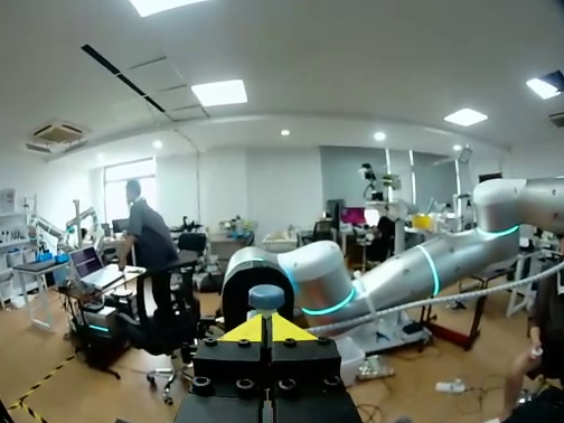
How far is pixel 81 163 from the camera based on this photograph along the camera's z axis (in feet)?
12.51

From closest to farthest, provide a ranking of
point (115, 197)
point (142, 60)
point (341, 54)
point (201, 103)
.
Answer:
point (142, 60), point (341, 54), point (201, 103), point (115, 197)

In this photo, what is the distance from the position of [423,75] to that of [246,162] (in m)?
3.77

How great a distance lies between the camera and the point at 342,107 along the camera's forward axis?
3.22 meters

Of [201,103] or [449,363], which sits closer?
[449,363]

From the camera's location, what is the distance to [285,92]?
272.8cm

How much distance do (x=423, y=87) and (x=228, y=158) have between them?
387.1cm

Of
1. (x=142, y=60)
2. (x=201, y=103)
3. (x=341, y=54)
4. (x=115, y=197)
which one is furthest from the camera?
(x=115, y=197)

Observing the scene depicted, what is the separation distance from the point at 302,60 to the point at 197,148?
3.22 meters

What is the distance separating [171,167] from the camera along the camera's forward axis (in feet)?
15.52

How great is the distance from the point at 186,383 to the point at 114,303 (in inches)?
50.51

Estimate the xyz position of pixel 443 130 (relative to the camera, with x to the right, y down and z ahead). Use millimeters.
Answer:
(3114, -1600, 3603)

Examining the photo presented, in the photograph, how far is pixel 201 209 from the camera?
476.3cm

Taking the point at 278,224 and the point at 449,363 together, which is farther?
the point at 278,224

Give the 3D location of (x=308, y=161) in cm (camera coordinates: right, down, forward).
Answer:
(57.5, -107.8, 505.8)

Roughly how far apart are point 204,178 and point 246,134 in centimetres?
141.3

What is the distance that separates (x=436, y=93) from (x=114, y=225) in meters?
6.66

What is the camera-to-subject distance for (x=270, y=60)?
199.1 centimetres

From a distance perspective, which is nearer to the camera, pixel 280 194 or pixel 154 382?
pixel 154 382

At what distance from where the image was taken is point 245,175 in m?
4.88

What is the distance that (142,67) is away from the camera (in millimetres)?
1653

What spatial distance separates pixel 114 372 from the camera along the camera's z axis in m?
1.17

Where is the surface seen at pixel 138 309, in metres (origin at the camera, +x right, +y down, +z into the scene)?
(-0.787, 0.532, 1.053)
